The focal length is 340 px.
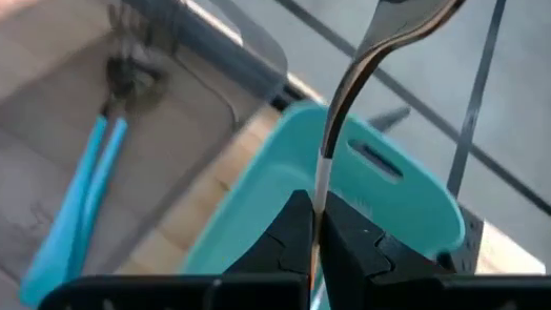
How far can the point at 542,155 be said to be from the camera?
179.7 centimetres

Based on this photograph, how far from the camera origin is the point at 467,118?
5.473 ft

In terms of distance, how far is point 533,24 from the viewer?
2.23 metres

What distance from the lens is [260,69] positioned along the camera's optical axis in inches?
9.63

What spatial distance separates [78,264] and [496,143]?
194.4cm

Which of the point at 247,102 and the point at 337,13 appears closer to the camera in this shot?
the point at 247,102

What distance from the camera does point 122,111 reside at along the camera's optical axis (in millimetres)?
239

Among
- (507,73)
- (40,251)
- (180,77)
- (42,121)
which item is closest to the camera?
(40,251)

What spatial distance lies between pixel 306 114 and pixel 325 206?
12.1cm

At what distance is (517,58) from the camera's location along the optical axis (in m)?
2.03

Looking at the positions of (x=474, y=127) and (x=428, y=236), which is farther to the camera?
(x=474, y=127)

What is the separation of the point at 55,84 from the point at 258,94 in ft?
0.47

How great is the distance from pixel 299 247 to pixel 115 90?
22.0 cm

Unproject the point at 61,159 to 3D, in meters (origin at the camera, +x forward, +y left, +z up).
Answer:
(0.223, 0.137, -0.003)

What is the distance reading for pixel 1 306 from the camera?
19.1 cm

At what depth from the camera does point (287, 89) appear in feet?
0.88

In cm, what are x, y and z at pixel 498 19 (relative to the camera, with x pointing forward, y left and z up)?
(208.9, -142.9, 86.7)
